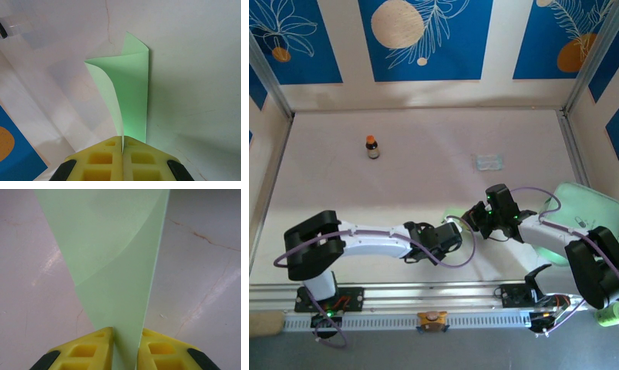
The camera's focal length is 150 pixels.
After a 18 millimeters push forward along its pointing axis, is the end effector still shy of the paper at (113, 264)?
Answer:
yep
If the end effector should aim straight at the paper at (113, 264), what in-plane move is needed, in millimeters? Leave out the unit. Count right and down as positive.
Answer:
[-7, -35]
